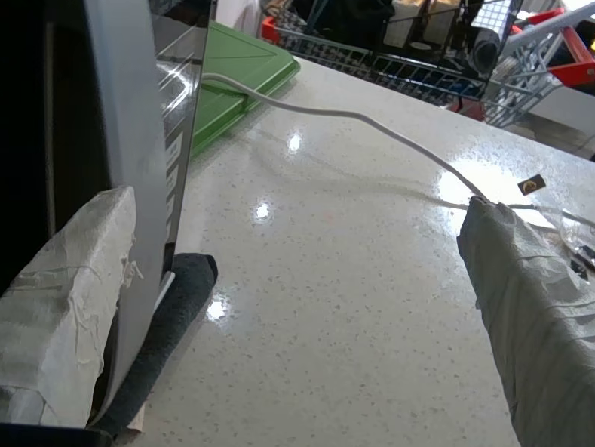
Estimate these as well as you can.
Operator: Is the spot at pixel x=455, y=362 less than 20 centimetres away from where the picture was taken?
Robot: no
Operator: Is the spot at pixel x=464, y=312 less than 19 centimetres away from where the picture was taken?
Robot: no
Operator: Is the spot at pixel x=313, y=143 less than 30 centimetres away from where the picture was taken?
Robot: no
